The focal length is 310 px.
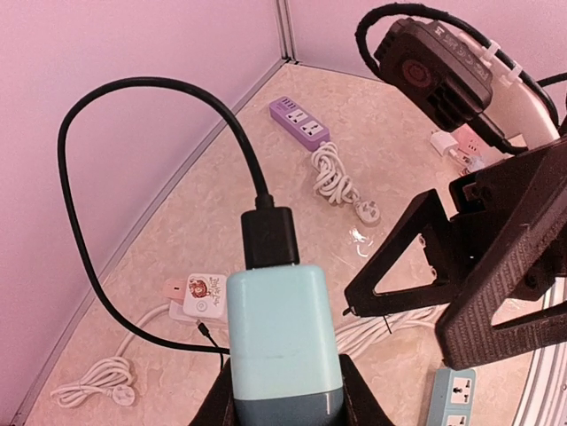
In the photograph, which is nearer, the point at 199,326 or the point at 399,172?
the point at 199,326

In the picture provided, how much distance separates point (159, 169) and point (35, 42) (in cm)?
35.6

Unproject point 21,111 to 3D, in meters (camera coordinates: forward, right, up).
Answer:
(0.306, -0.360, 0.139)

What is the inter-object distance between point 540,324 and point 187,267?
0.496m

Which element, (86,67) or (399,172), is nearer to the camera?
(86,67)

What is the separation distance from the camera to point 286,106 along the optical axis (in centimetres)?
64.3

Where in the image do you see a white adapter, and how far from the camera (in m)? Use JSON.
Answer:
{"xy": [202, 297], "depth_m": 0.371}

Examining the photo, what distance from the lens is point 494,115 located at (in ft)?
0.386

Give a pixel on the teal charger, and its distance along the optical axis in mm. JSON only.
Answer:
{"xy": [282, 337], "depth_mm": 68}

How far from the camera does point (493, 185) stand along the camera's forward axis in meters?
0.128

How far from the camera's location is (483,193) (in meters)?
0.137

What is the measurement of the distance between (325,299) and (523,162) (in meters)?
0.107

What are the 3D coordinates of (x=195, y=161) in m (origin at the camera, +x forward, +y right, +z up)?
(0.637, -0.188, 0.108)

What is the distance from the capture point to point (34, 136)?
338mm

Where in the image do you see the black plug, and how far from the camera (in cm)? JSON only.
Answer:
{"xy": [267, 236], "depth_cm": 8.5}

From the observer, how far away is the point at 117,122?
465 millimetres

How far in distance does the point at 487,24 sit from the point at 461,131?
26.5 centimetres

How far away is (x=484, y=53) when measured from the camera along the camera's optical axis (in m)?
0.104

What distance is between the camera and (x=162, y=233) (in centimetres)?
54.5

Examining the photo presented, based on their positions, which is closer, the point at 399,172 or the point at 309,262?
the point at 309,262
